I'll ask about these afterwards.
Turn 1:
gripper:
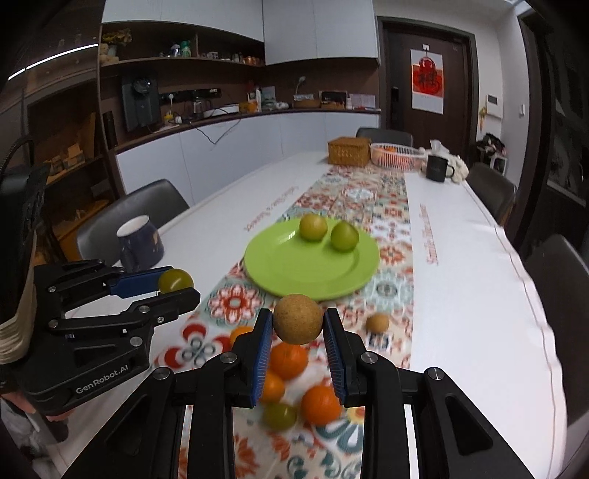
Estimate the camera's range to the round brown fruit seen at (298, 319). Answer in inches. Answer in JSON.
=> {"estimate_in": 4.3}
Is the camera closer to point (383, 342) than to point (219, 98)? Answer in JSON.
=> {"estimate": true}
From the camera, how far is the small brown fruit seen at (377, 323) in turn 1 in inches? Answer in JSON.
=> {"estimate_in": 9.6}
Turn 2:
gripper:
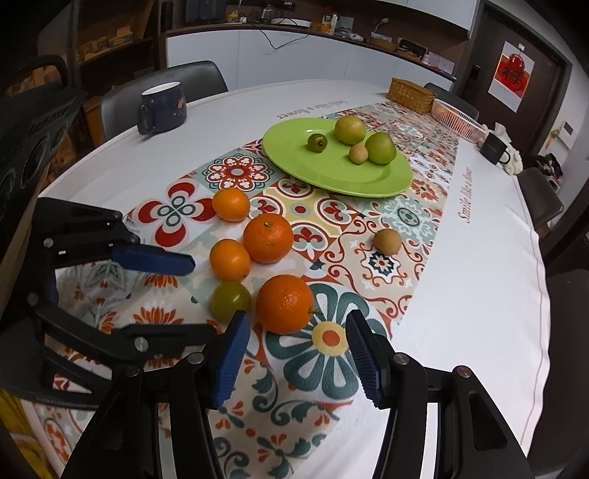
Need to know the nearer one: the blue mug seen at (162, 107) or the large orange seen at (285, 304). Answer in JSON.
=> {"estimate": "large orange"}
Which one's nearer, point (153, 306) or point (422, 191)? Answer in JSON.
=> {"estimate": "point (153, 306)"}
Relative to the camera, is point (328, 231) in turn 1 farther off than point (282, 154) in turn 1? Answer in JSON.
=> {"estimate": false}
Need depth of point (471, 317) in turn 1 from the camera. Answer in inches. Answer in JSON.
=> {"estimate_in": 9.8}
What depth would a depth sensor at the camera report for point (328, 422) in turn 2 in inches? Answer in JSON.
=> {"estimate_in": 4.9}
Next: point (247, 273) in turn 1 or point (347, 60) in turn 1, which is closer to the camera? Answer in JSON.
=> {"estimate": "point (247, 273) in turn 1"}
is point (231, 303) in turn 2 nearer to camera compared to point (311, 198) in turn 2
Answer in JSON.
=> {"estimate": true}
